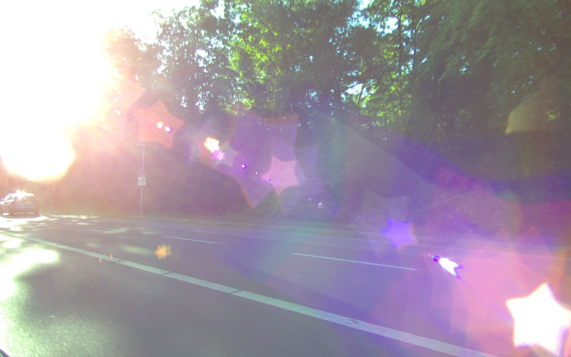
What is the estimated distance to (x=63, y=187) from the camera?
145 ft

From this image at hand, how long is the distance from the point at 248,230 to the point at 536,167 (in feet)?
35.7

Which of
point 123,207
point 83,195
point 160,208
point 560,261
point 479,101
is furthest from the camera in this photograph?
point 83,195

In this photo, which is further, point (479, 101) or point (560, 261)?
point (479, 101)

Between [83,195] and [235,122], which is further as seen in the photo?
[83,195]

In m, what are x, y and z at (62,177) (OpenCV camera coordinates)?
(-27.72, -0.12, 45.29)

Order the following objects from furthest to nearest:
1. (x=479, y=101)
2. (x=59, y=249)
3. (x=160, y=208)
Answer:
(x=160, y=208) → (x=479, y=101) → (x=59, y=249)

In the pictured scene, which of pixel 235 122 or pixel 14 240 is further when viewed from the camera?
pixel 235 122

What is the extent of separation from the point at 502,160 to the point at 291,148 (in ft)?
57.8

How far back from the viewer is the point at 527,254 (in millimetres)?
7820

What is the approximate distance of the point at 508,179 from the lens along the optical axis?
12.9m

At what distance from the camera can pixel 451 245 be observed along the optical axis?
927 centimetres

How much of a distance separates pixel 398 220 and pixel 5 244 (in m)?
14.3

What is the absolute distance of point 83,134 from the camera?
134 ft

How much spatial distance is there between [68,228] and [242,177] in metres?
15.0

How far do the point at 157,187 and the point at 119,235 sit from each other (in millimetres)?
21046

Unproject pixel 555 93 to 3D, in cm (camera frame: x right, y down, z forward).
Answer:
(821, -250, 1081)

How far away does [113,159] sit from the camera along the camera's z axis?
37.5 meters

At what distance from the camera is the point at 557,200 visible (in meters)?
12.5

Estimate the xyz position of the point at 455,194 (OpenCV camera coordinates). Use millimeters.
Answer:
(7034, 643, 14691)

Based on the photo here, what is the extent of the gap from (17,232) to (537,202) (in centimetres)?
2030

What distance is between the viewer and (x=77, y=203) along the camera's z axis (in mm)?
41423

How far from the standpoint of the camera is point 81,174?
45.1 m
